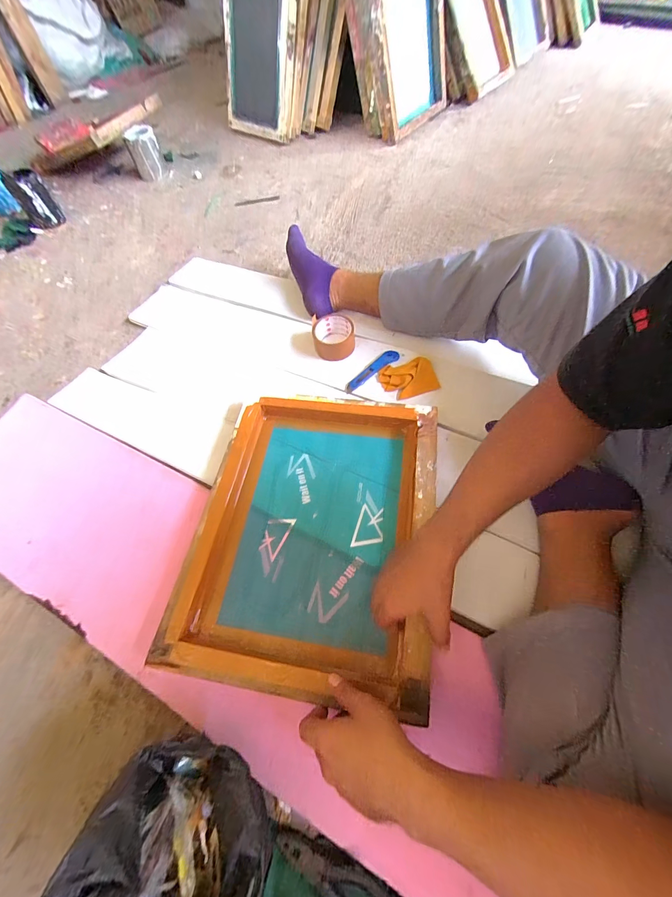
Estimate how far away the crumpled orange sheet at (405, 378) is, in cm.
67.6
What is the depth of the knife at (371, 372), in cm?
70.0
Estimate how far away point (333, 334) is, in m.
0.697
